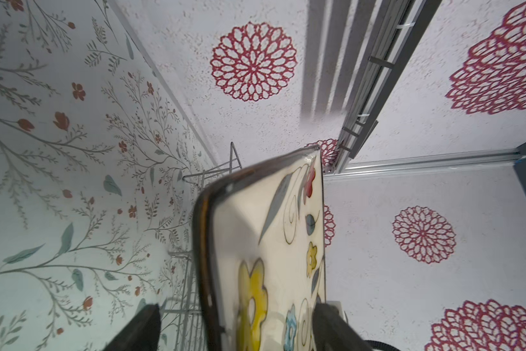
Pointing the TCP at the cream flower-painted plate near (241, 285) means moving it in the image up.
